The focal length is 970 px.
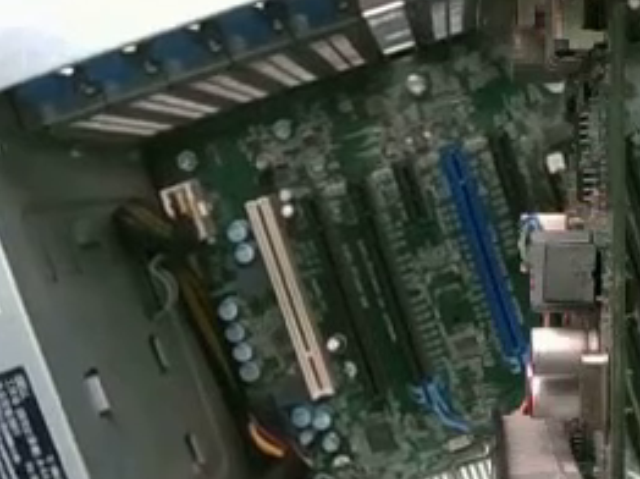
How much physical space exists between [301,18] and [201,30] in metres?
0.030

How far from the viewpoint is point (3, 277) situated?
277 mm

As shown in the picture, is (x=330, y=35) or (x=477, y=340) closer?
(x=330, y=35)

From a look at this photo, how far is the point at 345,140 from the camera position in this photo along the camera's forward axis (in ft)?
1.330

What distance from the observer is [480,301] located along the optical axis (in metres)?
0.402

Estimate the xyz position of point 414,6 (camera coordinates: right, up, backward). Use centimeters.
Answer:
(3.0, 7.4, -30.5)

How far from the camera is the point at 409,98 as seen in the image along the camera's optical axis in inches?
15.78

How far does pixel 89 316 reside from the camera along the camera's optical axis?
31.7 centimetres

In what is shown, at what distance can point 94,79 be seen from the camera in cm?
30.2

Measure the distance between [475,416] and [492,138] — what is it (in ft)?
0.388

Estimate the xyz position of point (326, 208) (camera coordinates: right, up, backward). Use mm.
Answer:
(4, 13, -408)

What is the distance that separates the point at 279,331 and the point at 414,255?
0.065 m

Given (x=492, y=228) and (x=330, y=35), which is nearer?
(x=330, y=35)

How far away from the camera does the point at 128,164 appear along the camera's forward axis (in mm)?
396

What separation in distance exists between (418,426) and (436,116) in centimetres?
13.1

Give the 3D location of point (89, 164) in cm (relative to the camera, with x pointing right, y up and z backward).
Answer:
(-7.9, 2.6, -35.7)

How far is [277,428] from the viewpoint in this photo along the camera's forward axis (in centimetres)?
41.0

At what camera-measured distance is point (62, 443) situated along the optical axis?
0.912ft

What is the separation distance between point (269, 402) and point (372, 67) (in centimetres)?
14.6

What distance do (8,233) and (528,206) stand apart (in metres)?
0.204
